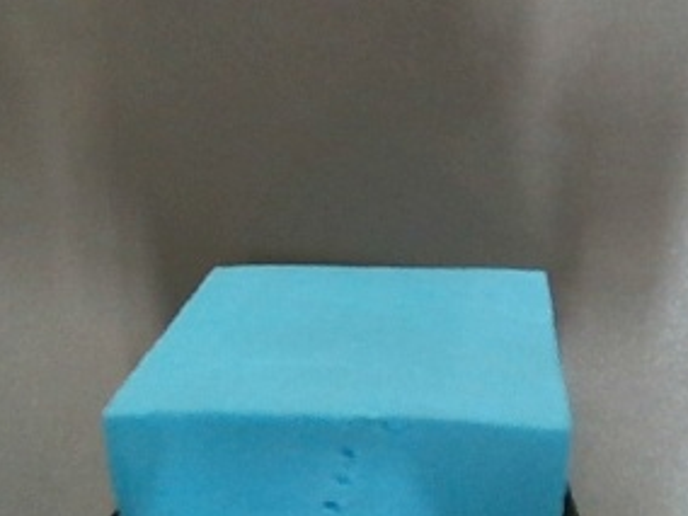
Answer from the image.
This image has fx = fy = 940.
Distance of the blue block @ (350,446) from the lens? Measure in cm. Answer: ~12cm
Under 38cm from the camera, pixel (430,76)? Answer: yep
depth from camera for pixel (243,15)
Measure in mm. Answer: ~163mm
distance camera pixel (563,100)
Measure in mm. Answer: ~156mm
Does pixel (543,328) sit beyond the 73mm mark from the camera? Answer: yep
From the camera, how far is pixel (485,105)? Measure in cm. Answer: ~16cm
